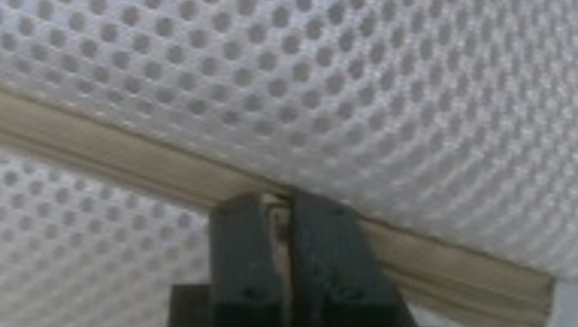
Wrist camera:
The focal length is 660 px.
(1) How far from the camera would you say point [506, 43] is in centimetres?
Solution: 10.0cm
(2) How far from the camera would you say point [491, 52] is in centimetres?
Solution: 9.9cm
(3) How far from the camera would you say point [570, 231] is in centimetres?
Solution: 10.5cm
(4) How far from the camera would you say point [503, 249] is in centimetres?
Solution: 10.2cm
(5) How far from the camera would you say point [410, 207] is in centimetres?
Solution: 9.8cm
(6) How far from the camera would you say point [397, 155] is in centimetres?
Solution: 9.5cm
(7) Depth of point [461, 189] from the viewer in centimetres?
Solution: 9.8cm
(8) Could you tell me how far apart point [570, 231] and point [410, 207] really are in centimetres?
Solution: 2.6cm
